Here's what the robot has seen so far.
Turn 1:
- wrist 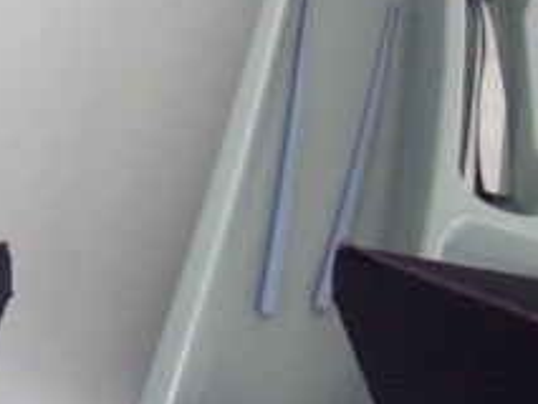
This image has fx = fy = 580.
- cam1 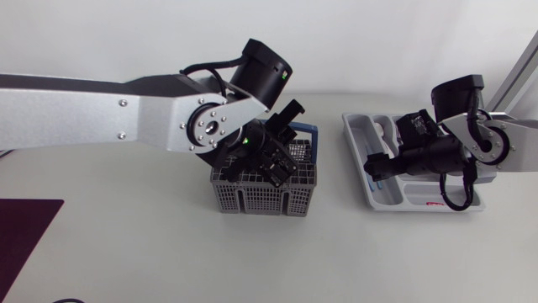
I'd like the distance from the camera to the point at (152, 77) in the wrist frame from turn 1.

around 269 millimetres

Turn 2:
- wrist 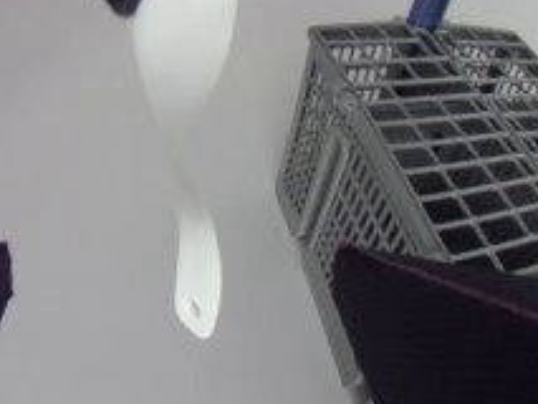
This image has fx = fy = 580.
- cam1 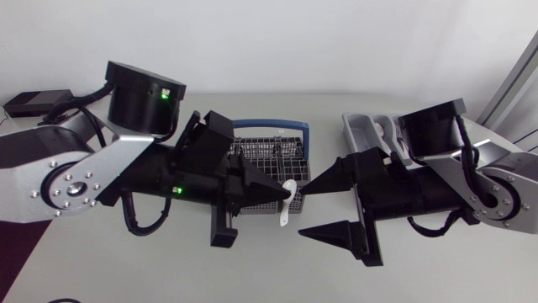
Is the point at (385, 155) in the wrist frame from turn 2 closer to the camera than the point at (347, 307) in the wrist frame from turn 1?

no

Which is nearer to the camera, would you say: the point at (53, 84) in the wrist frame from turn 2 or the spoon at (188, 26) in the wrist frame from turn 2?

the spoon at (188, 26) in the wrist frame from turn 2

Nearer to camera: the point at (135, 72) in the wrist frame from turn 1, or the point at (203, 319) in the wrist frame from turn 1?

the point at (203, 319) in the wrist frame from turn 1

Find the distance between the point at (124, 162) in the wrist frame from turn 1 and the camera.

around 251 millimetres

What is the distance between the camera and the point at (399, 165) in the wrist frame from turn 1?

around 259 millimetres

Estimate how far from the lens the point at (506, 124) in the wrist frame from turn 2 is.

around 259 millimetres

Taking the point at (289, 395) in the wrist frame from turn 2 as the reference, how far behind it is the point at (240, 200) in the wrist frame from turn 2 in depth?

around 83 millimetres

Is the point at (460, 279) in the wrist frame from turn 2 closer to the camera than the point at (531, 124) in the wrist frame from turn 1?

yes

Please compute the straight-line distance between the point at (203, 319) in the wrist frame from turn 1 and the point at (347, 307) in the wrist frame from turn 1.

around 105 millimetres

